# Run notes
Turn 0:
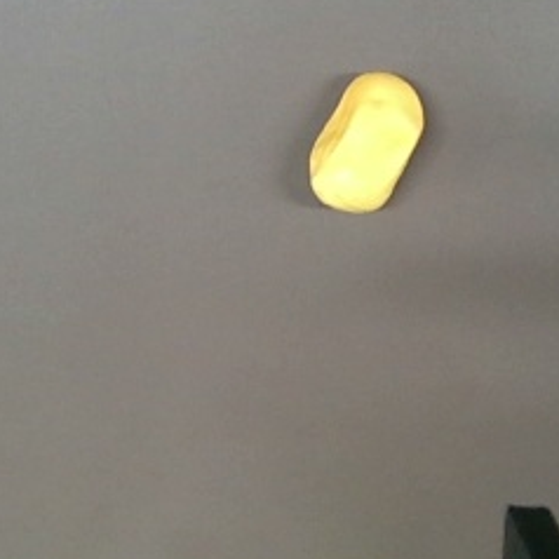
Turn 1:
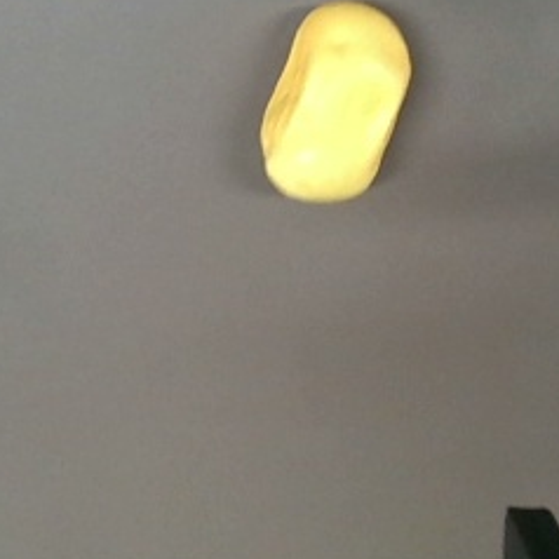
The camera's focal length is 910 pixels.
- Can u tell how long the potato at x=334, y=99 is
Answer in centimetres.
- About 9.6 cm
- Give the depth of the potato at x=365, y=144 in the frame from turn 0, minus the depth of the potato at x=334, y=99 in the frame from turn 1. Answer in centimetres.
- 17.2 cm
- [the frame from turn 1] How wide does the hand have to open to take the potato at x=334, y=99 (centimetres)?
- About 6.1 cm
